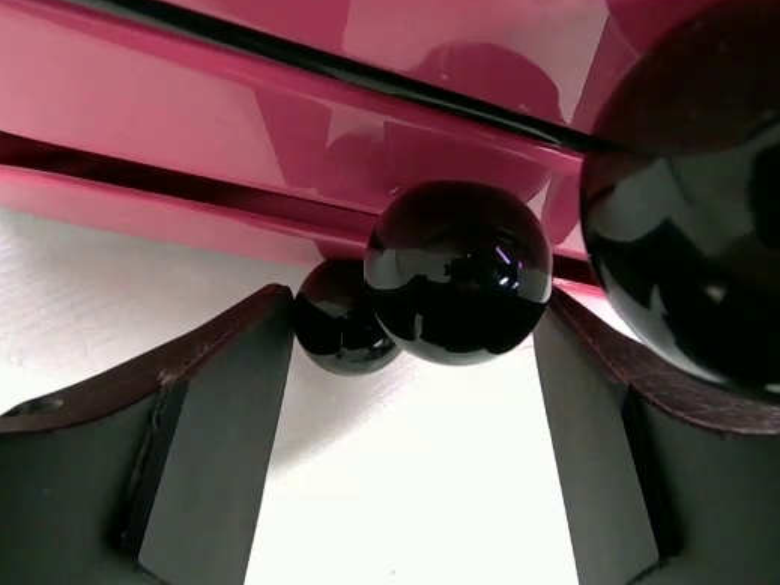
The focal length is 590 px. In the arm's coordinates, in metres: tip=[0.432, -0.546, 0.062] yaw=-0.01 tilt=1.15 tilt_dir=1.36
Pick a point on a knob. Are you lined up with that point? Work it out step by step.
Knob: pixel (459, 271)
Going straight down, the gripper lands at: (412, 296)
Error right in the image ≈ -0.017 m (measured in the arm's xy plane; from this camera angle, the point appears right of the landing spot)
Error up in the image ≈ -0.003 m
Image right, in the arm's axes = (cos(yaw), sin(yaw)) = (cos(-0.01), sin(-0.01)) = (1.000, -0.010)
Image up, in the arm's axes = (-sin(yaw), cos(yaw)) = (0.010, 1.000)
Move = error right × image right + error up × image up = -0.017 × (1.000, -0.010) + (-0.003) × (0.010, 1.000) = (-0.017, -0.003) m
New position = tip + move = (0.432, -0.546) + (-0.017, -0.003) = (0.415, -0.549) m
Distance to move = √((-0.017)² + (-0.003)²) = 0.017 m
Lined up (within 0.02 m)? 0.017 < 0.02, so yes
